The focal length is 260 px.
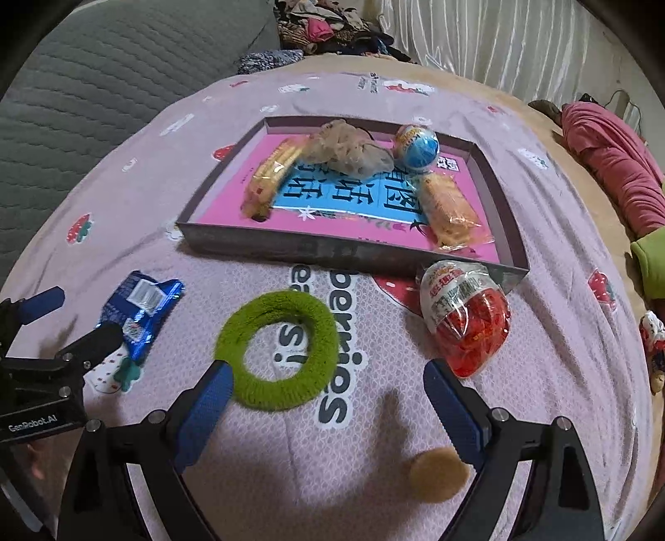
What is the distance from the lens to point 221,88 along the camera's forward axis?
51.0 centimetres

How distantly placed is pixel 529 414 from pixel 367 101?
52.7 centimetres

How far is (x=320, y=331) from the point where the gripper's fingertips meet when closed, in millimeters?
24

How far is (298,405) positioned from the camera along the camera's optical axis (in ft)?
0.455

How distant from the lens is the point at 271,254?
0.203 metres

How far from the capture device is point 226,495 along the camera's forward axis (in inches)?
4.08

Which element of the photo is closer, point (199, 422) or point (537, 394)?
point (199, 422)

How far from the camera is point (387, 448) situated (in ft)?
0.398

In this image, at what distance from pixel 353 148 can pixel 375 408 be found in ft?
0.750

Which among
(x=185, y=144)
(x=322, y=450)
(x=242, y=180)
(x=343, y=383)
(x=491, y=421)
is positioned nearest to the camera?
(x=491, y=421)

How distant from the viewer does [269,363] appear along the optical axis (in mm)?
156

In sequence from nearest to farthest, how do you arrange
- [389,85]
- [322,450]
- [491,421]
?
[491,421]
[322,450]
[389,85]

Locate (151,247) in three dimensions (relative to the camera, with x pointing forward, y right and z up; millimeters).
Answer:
(210, -181, 44)

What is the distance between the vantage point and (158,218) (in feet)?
0.758

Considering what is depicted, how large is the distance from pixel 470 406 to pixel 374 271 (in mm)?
136

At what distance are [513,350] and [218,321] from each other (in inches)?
8.68

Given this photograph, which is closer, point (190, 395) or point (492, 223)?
point (190, 395)

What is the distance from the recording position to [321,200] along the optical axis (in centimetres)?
23.8

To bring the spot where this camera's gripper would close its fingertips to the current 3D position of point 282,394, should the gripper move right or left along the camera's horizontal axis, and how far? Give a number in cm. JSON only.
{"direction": "left", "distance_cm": 2.7}

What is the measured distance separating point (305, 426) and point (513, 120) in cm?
81.7

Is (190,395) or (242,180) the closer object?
(190,395)

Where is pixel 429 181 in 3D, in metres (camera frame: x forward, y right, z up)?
(0.218, 0.097, 0.106)

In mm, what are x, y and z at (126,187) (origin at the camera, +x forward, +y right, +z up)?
(270, -309, 156)

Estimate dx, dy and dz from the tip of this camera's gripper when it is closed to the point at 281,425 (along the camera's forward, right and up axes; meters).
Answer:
(0.002, -0.029, -0.041)

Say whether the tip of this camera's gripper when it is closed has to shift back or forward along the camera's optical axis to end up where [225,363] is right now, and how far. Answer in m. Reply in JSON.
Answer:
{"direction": "back", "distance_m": 0.021}

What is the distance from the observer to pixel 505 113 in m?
0.472

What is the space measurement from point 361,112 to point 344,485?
0.472 metres
